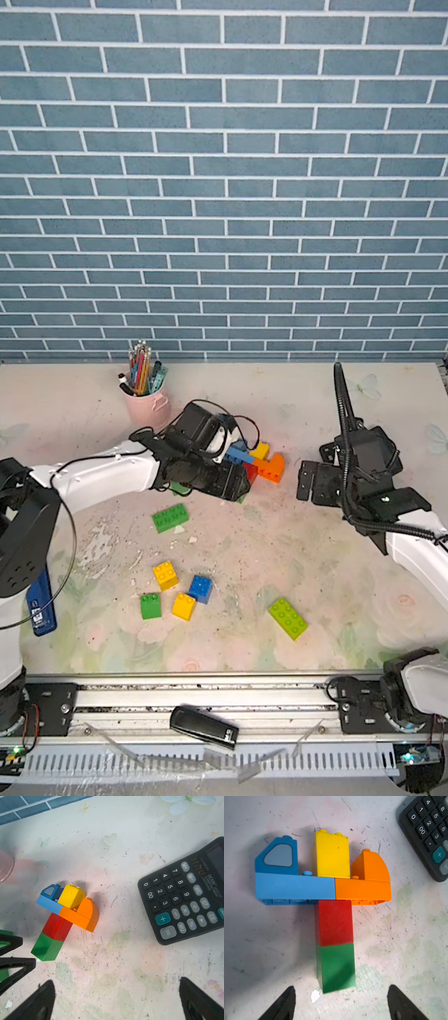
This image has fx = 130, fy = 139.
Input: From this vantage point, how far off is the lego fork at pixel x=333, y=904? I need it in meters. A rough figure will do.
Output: 0.11
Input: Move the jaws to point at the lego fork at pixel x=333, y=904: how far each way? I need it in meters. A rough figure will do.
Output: left by 0.01, up by 0.05
